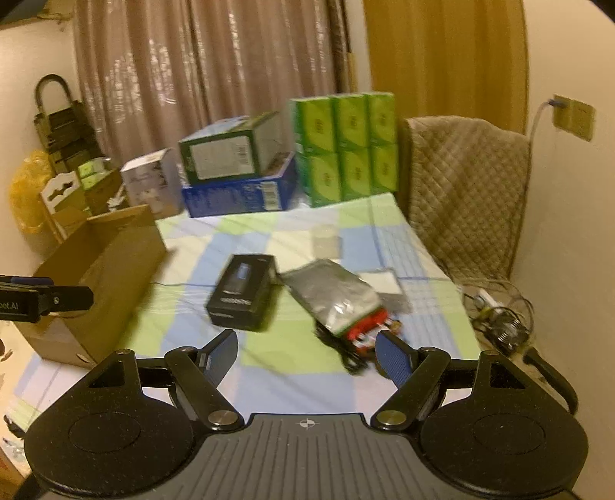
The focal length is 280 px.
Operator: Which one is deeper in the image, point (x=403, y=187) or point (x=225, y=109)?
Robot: point (x=225, y=109)
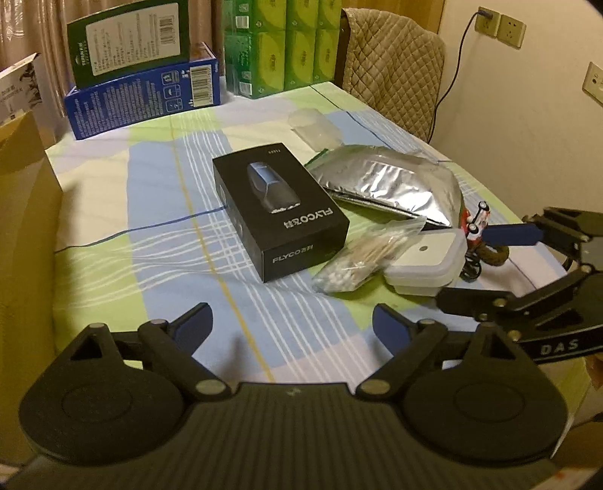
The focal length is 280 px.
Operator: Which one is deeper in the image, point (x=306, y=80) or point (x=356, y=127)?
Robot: point (x=306, y=80)
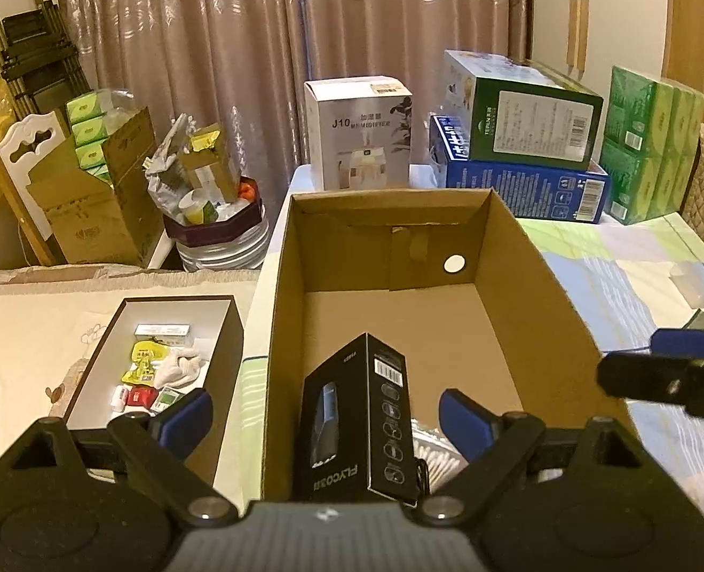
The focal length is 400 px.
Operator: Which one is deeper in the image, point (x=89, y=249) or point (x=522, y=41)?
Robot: point (x=522, y=41)
